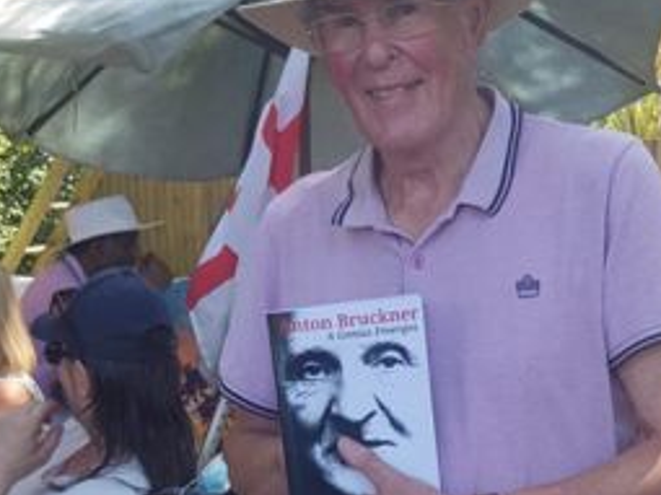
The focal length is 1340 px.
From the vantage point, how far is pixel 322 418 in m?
1.82

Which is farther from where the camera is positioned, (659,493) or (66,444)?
(66,444)

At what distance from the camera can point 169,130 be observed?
5112 mm

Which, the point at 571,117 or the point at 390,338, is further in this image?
the point at 571,117

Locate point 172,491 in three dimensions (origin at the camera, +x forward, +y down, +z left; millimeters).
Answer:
(2767, 501, 324)

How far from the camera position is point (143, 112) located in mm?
5119

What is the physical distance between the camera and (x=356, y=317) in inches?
70.8

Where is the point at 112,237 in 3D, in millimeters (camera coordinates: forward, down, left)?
(5642, -40, 896)

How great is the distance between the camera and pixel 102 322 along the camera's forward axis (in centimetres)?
290

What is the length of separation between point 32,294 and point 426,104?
407cm

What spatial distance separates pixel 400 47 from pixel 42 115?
3342 millimetres

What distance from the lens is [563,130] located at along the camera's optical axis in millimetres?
1850

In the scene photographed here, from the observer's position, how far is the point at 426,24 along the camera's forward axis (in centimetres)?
187

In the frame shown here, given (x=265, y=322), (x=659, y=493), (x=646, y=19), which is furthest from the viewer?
(x=646, y=19)

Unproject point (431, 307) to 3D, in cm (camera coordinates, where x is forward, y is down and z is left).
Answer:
(181, 8, -14)

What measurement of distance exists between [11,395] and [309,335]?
7.12ft

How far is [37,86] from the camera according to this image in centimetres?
496

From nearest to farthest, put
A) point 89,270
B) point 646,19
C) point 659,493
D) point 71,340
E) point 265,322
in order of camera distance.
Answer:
point 659,493 < point 265,322 < point 71,340 < point 646,19 < point 89,270

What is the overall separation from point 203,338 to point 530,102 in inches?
77.3

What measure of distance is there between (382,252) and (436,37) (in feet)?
1.01

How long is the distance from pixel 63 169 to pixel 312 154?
2.54m

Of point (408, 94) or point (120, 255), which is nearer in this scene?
point (408, 94)

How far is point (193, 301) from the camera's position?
356 cm
